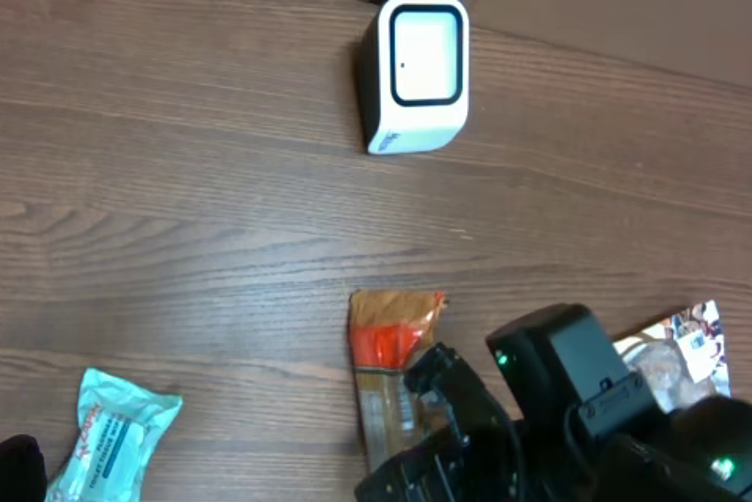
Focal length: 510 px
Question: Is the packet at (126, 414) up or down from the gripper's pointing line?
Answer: down

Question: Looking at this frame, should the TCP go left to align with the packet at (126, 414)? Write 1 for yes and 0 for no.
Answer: 1

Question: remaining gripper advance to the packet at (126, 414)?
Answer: 0.254 m

